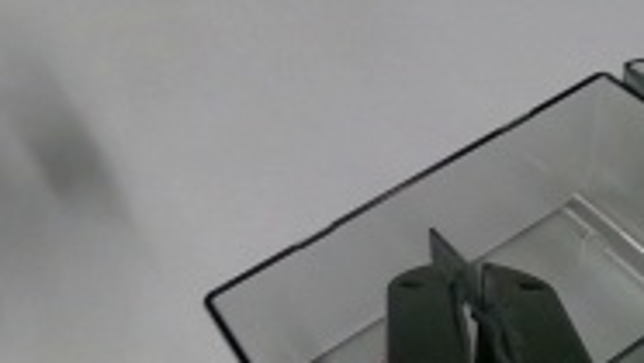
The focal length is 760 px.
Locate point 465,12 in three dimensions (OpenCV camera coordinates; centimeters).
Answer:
(5.9, -6.9, 31.3)

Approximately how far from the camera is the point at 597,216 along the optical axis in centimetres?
22.2

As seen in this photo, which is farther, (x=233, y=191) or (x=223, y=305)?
(x=233, y=191)

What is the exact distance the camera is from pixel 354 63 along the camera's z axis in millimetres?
304

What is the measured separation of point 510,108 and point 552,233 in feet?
0.200

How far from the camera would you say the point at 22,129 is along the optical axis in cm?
32.0

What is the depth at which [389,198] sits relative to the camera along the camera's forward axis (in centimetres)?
18.6

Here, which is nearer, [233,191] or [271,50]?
[233,191]

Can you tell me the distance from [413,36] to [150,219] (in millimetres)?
127

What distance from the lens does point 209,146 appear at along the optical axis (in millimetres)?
288

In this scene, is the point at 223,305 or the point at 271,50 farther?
the point at 271,50

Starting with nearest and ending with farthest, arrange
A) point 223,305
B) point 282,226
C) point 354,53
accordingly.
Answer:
point 223,305, point 282,226, point 354,53

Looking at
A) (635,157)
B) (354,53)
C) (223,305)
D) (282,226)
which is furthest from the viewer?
(354,53)

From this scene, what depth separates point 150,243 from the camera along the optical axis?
258 mm

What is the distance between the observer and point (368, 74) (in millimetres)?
298

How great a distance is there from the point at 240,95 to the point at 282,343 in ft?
0.442

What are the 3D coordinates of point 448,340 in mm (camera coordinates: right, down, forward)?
(14, 18, 83)

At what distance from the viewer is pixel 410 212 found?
0.193 m

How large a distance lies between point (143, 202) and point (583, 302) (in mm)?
155

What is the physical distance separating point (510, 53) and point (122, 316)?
0.170 meters

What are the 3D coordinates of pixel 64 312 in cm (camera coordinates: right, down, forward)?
(-8.2, 4.3, 24.5)

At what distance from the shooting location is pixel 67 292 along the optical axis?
0.251 metres

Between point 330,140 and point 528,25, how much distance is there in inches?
3.66
